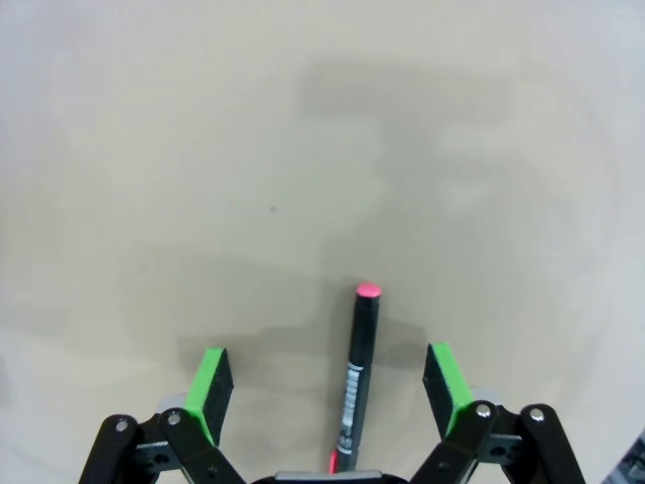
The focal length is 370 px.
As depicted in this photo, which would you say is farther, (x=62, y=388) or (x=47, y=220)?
(x=62, y=388)

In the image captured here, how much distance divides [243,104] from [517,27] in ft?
0.371

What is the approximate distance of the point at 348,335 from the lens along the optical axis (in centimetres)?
15.1

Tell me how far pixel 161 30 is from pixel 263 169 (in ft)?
0.227

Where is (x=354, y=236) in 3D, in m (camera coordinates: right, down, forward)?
(0.012, -0.006, 0.138)

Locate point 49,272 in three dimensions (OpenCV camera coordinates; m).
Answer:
(-0.130, 0.009, 0.140)

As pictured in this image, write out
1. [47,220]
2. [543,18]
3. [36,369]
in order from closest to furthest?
[543,18], [47,220], [36,369]

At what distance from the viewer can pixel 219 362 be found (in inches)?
5.24

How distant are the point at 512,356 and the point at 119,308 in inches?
7.33

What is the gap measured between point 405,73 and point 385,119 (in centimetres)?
1.9

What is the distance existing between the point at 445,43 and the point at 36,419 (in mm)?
309

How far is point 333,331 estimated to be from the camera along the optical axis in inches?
5.92

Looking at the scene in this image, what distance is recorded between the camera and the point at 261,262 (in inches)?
5.53

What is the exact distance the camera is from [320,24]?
0.373ft

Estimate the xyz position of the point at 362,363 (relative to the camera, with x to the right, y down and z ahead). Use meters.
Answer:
(0.016, 0.046, 0.146)

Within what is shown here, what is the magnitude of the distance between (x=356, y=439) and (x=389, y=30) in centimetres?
17.5

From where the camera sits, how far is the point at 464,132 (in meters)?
0.126

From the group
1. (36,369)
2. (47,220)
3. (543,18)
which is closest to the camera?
(543,18)

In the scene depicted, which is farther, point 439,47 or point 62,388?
point 62,388

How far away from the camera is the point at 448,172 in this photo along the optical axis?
0.131m

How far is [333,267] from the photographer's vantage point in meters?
0.142

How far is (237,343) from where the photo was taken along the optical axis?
152mm
